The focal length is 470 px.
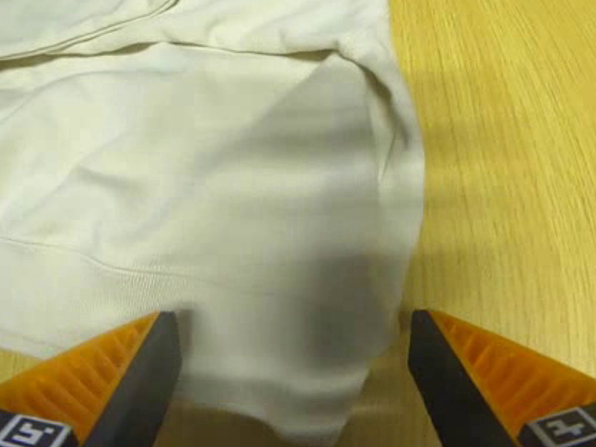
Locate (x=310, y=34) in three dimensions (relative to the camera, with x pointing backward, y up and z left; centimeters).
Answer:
(-22.8, 11.4, -0.7)

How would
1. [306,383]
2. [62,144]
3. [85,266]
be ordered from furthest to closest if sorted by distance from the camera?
1. [62,144]
2. [85,266]
3. [306,383]

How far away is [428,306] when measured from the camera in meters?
0.170

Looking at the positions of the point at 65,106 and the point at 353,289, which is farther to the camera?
the point at 65,106

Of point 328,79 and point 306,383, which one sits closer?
point 306,383

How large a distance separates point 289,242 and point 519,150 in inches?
4.47

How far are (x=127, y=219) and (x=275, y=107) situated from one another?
3.61 inches

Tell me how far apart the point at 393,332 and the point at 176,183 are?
11.7 cm

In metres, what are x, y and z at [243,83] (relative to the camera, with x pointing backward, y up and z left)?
(-0.225, 0.081, 0.028)

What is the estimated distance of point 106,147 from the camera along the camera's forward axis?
0.709 feet

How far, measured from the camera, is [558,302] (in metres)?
0.161

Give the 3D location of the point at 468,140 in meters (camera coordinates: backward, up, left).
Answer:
(-0.197, 0.040, -0.078)

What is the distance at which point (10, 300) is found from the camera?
0.184 metres

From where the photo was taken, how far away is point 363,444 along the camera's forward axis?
14.9cm

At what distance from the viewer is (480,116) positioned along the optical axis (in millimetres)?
202

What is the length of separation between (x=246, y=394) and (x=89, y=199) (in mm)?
123

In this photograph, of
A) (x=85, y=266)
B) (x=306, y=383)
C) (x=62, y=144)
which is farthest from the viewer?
(x=62, y=144)

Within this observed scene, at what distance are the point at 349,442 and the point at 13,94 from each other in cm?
28.4

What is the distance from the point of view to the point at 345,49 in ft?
0.699

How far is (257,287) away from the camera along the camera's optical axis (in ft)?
0.579

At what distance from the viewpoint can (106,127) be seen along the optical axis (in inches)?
8.71

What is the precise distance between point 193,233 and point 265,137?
5.9 centimetres

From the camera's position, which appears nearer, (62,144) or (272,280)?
(272,280)
